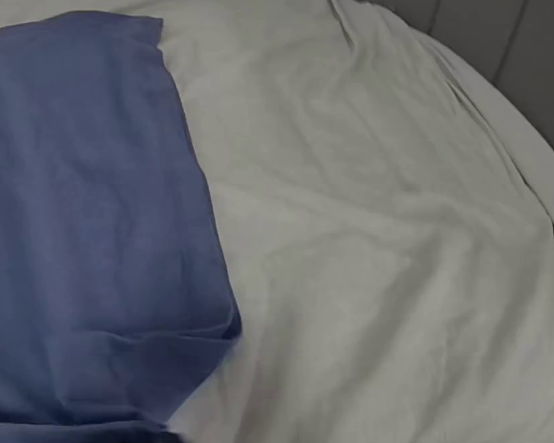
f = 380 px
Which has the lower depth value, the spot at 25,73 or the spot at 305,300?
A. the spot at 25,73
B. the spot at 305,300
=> B. the spot at 305,300
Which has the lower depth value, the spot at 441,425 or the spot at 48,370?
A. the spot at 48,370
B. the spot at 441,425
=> A. the spot at 48,370
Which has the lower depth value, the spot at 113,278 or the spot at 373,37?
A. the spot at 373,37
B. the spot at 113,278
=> B. the spot at 113,278
